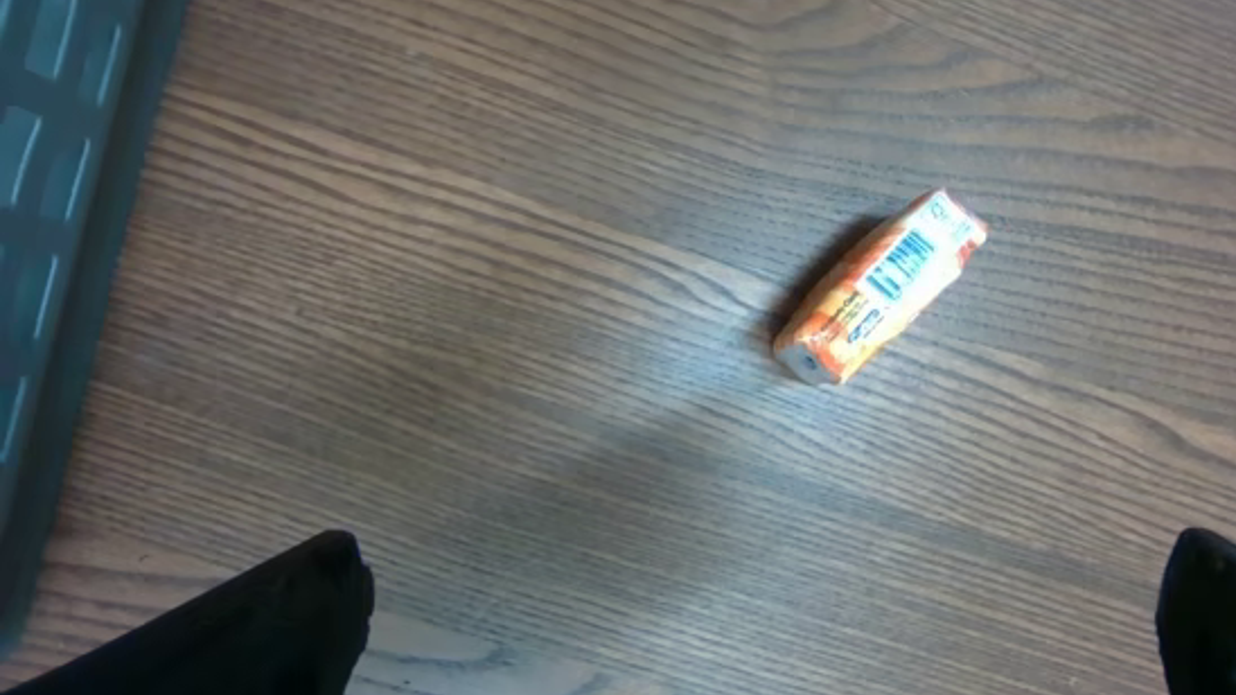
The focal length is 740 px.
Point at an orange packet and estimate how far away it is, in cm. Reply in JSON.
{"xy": [898, 267], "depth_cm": 24.7}
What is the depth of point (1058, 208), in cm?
31.1
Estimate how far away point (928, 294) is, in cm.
24.8
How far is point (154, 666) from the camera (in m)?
0.061
